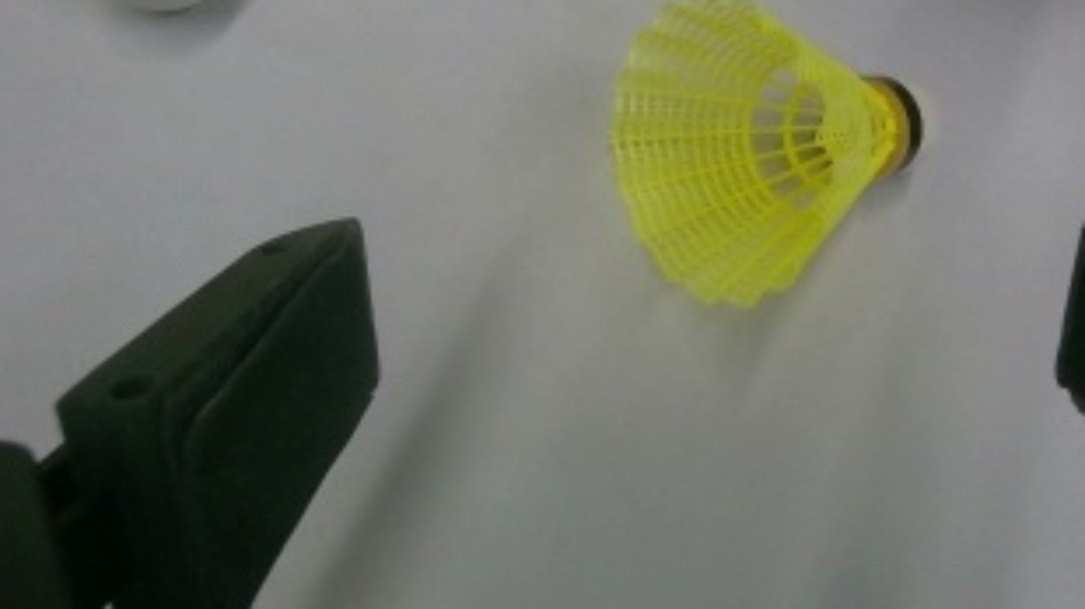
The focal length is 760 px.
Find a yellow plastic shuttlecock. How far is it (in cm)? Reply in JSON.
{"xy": [757, 134], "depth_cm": 19.1}
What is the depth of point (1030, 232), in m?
0.217
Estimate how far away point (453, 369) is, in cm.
15.7
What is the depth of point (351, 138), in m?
0.169
